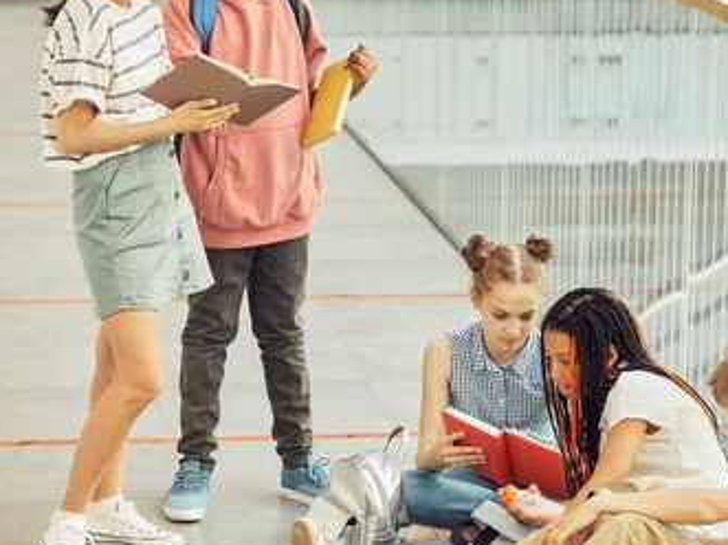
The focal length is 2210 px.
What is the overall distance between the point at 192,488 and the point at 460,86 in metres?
3.54

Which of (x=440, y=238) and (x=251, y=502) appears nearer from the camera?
(x=251, y=502)

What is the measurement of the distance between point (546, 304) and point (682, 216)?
1211 mm

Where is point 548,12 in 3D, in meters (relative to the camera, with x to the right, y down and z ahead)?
(0.61, -0.86, 7.25)

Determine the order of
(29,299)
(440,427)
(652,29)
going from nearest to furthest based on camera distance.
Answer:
(440,427), (652,29), (29,299)

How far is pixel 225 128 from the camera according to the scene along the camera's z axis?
524 centimetres

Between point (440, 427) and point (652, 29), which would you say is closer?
point (440, 427)

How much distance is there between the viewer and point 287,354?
5.50m

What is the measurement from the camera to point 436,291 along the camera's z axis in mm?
7925

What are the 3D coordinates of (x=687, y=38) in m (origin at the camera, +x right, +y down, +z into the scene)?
(0.85, -0.61, 5.77)

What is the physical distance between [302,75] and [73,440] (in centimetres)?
132

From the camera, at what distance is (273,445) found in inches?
237

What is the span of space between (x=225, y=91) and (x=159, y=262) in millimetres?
402

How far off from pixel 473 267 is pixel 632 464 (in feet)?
2.22

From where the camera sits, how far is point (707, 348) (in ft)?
18.1

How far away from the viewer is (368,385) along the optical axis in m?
6.70

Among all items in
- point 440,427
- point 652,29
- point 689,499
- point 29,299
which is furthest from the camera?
point 29,299

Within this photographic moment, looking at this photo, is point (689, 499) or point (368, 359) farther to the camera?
point (368, 359)

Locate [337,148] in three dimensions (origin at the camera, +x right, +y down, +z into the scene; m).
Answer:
(-0.13, -0.60, 10.69)

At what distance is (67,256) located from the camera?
842cm

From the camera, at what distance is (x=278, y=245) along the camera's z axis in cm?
537

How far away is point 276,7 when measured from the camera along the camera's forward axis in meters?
5.33

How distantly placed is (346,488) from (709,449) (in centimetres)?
90
